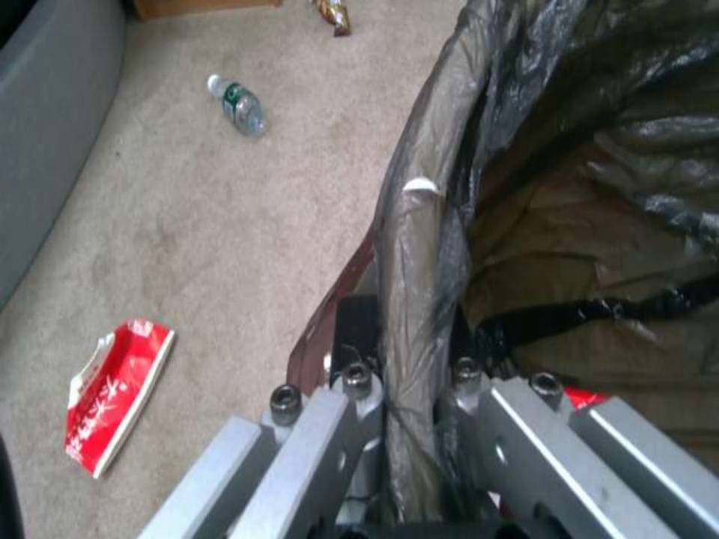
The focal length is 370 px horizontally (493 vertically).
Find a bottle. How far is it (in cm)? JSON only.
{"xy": [239, 105], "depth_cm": 70.7}
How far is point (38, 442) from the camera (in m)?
0.495
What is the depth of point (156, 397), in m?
0.512
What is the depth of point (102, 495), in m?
0.461
